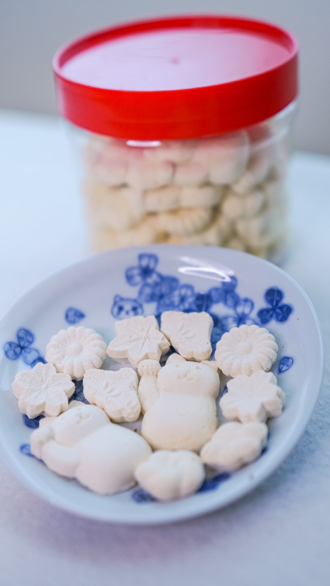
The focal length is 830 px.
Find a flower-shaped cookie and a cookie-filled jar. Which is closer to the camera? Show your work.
Flower-shaped cookie: pixel (171, 474), depth ≈ 29.3 cm
Cookie-filled jar: pixel (181, 130), depth ≈ 36.1 cm
Compare the depths: 29.3 < 36.1
Closer: flower-shaped cookie
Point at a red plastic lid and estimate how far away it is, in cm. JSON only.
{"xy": [176, 77], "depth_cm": 37.7}
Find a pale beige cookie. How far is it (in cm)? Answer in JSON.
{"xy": [91, 449], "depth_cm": 30.3}
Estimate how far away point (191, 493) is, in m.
0.293
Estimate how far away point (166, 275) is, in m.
0.390
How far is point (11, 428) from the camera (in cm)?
32.1
